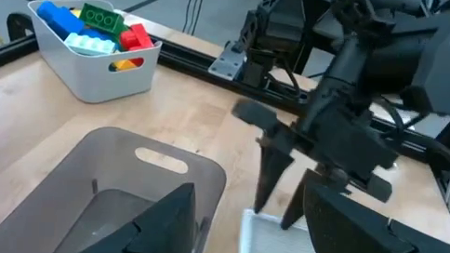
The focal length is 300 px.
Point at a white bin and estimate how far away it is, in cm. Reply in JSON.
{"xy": [99, 85], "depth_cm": 42.6}
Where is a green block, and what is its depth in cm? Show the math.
Position in the image: (102, 19)
Endpoints: (80, 11), (128, 28)
Size in pixels = √((128 − 80)² + (28 − 11)²) = 51 px
Real size ≈ 7.9 cm
Distance from the camera = focal length × real size ÷ size in pixels = 300 × 7.9 ÷ 51 = 46.5 cm
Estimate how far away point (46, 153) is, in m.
0.354
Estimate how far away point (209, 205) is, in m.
0.308
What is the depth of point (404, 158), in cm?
53.4
